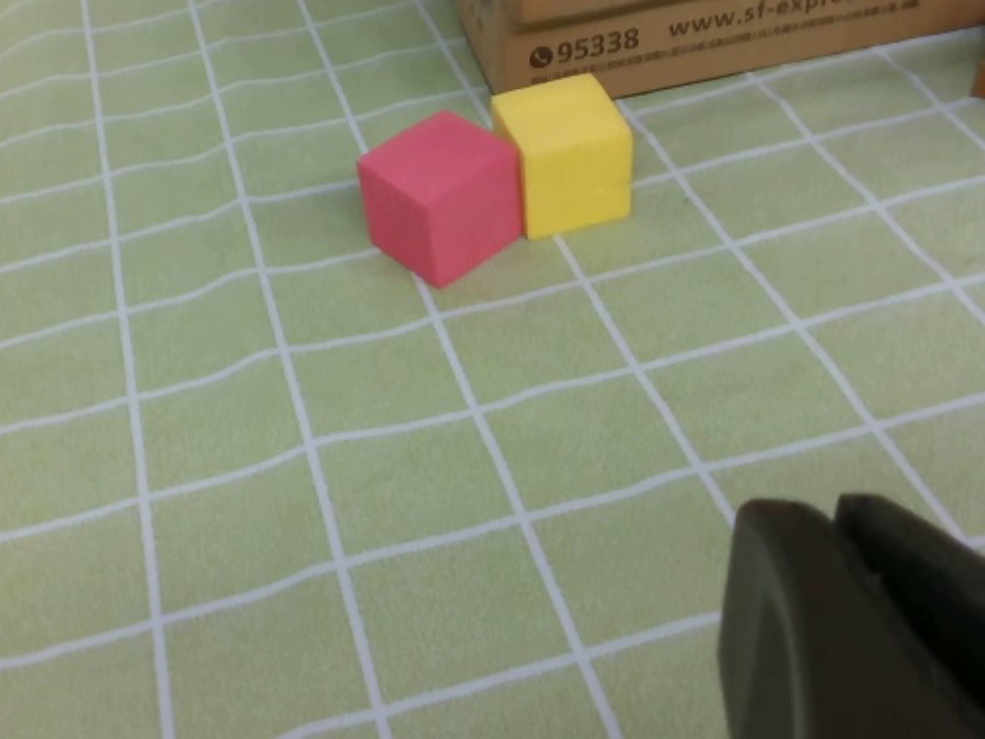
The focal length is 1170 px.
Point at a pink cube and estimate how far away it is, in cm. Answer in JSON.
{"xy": [442, 185], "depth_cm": 37.6}
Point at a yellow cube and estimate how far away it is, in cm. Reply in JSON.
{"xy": [567, 127], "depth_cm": 39.1}
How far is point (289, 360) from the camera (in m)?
0.377
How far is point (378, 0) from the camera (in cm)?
56.1
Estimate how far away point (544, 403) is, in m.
0.350
